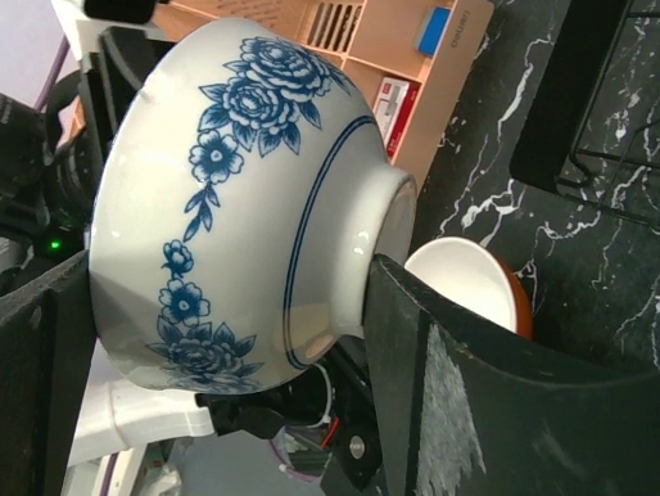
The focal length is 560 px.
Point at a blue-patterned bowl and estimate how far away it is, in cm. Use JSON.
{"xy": [253, 197], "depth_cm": 12.3}
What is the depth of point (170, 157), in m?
0.124
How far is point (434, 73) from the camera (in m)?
0.480
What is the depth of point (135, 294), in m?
0.127
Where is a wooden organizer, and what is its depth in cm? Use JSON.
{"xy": [382, 8], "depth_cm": 50.4}
